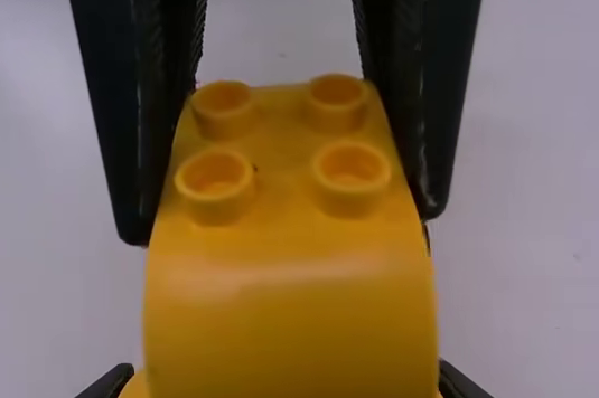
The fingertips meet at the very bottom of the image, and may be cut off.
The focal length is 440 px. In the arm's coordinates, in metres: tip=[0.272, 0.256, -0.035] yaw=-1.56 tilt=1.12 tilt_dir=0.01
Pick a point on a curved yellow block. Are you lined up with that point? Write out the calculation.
Curved yellow block: pixel (290, 321)
Going straight down, the gripper lands at: (282, 387)
Gap right in the image ≈ 0.002 m
Gap up in the image ≈ -0.008 m, ignoring height (the point only appears above the landing spot because of the viewpoint)
Image right, in the arm's axes = (cos(yaw), sin(yaw)) = (cos(-1.56), sin(-1.56)) = (0.011, -1.000)
Image up, in the arm's axes = (-sin(yaw), cos(yaw)) = (1.000, 0.011)
Move = gap right × image right + gap up × image up = 0.002 × (0.011, -1.000) + (-0.008) × (1.000, 0.011) = (-0.008, -0.002) m
New position = tip + move = (0.272, 0.256) + (-0.008, -0.002) = (0.264, 0.254) m
Distance to move = √((-0.008)² + (-0.002)²) = 0.008 m
Lined up (within 0.02 m)? 0.008 < 0.02, so yes
